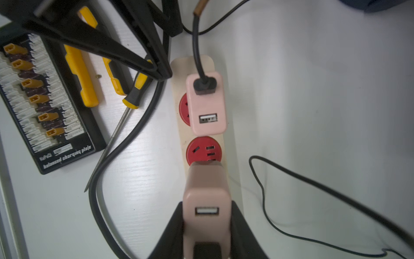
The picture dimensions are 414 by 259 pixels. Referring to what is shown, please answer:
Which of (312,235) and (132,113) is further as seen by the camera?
(312,235)

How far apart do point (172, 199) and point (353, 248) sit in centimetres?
26.5

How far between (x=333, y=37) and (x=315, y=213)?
21.2cm

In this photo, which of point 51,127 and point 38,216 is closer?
point 51,127

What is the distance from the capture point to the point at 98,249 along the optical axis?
189mm

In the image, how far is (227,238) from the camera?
7.8cm

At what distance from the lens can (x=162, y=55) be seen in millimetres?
107

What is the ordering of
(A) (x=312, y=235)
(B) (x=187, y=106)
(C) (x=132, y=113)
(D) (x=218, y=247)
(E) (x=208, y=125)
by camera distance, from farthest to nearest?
(A) (x=312, y=235), (C) (x=132, y=113), (B) (x=187, y=106), (E) (x=208, y=125), (D) (x=218, y=247)

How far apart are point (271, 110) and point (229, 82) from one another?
0.062 meters

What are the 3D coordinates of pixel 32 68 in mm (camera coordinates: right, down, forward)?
(-177, -58, 146)

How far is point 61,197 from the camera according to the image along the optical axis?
0.179 m

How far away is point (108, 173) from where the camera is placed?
179mm

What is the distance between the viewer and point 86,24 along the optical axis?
3.39 inches

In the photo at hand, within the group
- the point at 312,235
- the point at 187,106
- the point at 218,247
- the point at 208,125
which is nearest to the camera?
the point at 218,247

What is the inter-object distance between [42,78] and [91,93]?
45mm

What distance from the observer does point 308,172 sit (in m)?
0.195

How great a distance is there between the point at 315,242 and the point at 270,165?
12.7 centimetres

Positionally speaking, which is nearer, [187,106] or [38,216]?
[187,106]

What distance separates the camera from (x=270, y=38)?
0.172 meters

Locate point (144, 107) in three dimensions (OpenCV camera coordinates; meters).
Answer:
(-0.074, -0.024, 0.173)

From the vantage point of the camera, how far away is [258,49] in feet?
0.568

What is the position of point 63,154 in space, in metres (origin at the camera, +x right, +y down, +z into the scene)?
(-0.156, 0.025, 0.157)

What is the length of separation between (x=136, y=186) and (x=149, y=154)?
0.042 m
